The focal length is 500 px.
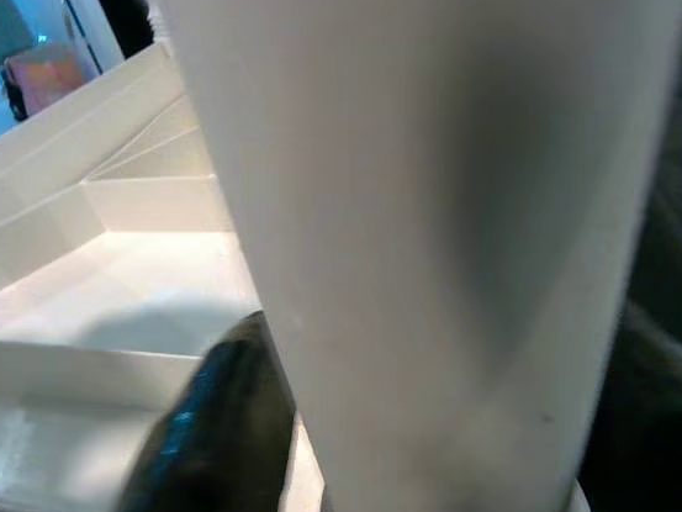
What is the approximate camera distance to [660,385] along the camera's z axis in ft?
0.191

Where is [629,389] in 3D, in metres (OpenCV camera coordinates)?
(0.035, 0.016, 0.059)

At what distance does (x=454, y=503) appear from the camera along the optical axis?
59 millimetres

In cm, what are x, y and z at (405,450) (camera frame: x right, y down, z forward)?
(0.7, 2.2, 5.7)

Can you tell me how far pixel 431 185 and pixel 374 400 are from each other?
0.024m

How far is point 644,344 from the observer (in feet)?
0.201

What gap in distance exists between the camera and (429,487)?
0.059 meters

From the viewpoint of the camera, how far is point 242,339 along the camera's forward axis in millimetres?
74

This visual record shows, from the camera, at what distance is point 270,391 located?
70mm

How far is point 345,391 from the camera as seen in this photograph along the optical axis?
2.21 inches

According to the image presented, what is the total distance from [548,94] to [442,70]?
0.011 meters

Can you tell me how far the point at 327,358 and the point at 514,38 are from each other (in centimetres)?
3.7

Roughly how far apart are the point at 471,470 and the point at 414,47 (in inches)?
1.78

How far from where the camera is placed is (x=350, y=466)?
0.063m

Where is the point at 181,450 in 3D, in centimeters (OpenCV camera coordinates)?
(-1.9, 2.4, 6.2)

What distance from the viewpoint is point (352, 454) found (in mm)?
61
